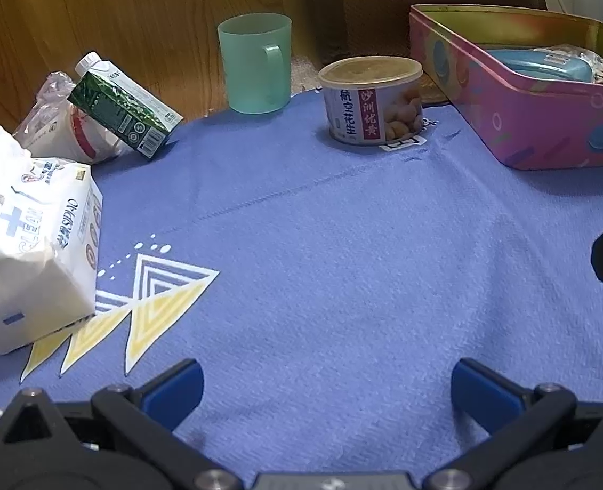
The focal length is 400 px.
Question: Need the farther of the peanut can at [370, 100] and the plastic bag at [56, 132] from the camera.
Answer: The plastic bag

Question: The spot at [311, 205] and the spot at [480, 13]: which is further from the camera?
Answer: The spot at [480, 13]

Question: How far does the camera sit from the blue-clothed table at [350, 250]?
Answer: 21.8 cm

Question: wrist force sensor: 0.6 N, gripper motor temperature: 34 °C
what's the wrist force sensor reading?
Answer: the wrist force sensor reads 0.6 N.

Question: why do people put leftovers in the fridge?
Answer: the cold slows down germs, so the food stays good for longer.

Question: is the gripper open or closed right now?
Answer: the gripper is open, with its two fingers spread wide apart.

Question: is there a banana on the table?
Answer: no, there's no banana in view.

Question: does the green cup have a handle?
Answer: yes, the green cup has a handle on its side.

